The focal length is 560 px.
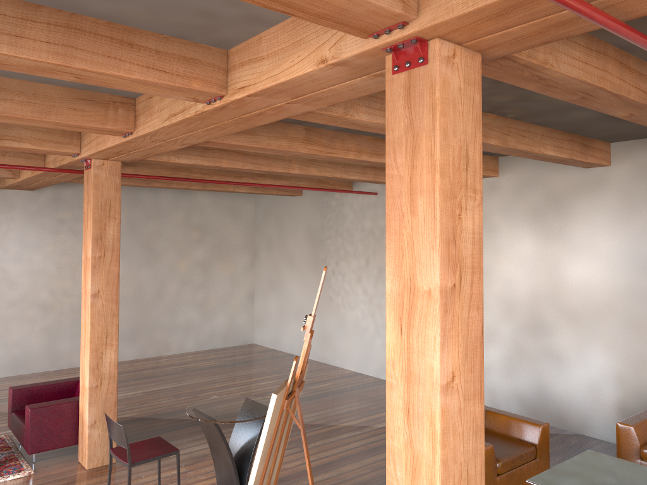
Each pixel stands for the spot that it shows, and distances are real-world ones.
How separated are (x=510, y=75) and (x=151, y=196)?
9049 mm

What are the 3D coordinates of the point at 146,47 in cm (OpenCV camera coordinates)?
(-94, -90, 297)

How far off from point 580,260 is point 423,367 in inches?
203

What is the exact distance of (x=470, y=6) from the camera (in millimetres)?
1950

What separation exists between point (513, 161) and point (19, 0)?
6.17 meters

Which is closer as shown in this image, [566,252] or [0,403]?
[566,252]

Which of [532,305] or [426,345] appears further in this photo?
[532,305]

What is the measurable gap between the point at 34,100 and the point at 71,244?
6525mm

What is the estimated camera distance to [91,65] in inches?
110

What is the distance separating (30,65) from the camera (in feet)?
8.93

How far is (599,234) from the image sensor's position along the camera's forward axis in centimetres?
647

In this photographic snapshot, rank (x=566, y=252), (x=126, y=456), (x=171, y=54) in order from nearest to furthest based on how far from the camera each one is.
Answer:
(x=171, y=54) < (x=126, y=456) < (x=566, y=252)

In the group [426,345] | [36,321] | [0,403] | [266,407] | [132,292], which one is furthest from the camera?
[132,292]

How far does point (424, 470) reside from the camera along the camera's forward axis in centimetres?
220

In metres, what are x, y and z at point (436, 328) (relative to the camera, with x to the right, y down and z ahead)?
(0.44, 0.43, 2.17)

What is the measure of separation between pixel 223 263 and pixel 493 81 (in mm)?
8740

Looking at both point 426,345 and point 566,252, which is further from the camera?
point 566,252

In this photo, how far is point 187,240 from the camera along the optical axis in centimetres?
1127

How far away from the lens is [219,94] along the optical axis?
10.7ft

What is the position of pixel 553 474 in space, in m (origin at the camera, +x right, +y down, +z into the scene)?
(1.68, 1.89, 4.10)

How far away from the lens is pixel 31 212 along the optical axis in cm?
949

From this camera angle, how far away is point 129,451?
12.8ft

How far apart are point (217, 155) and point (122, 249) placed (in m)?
4.85
